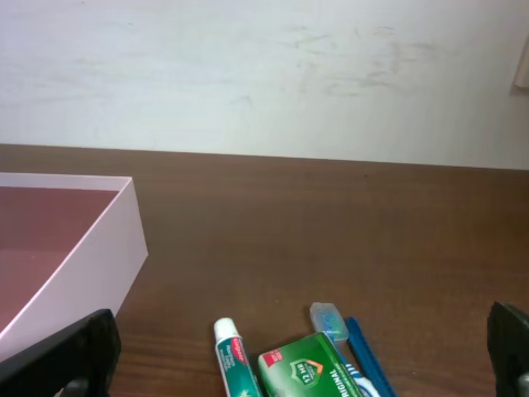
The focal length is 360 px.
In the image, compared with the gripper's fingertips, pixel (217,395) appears lower.
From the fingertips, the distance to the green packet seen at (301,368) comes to 16.6 centimeters.
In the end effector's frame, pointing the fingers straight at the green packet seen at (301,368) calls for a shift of 0.7 centimeters right and 13.4 centimeters down.
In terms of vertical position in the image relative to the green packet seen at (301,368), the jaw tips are further up.
